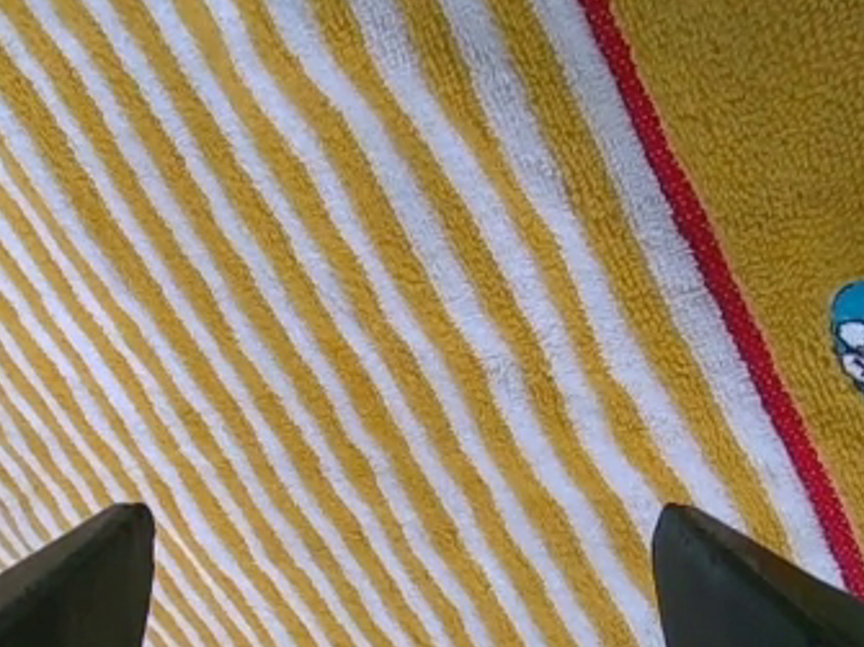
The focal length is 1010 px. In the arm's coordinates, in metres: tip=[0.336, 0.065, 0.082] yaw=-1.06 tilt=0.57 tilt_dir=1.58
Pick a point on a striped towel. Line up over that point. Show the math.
Striped towel: at (186, 140)
Going straight down, the gripper lands at: (574, 319)
Error right in the picture ~ -0.092 m
Error up in the picture ~ 0.020 m
Picture right, in the arm's axes = (cos(yaw), sin(yaw)) = (cos(-1.06), sin(-1.06)) = (0.489, -0.872)
Picture up, in the arm's axes = (-sin(yaw), cos(yaw)) = (0.872, 0.489)
Move = error right * picture right + error up * picture up = -0.092 * (0.489, -0.872) + 0.020 * (0.872, 0.489) = (-0.028, 0.090) m
Target = tip + move = (0.336, 0.065) + (-0.028, 0.090) = (0.308, 0.155) m
Length of the move = sqrt((-0.028)**2 + 0.090**2) = 0.094 m
Lined up already (within 0.02 m)? 0.094 >= 0.02, so no
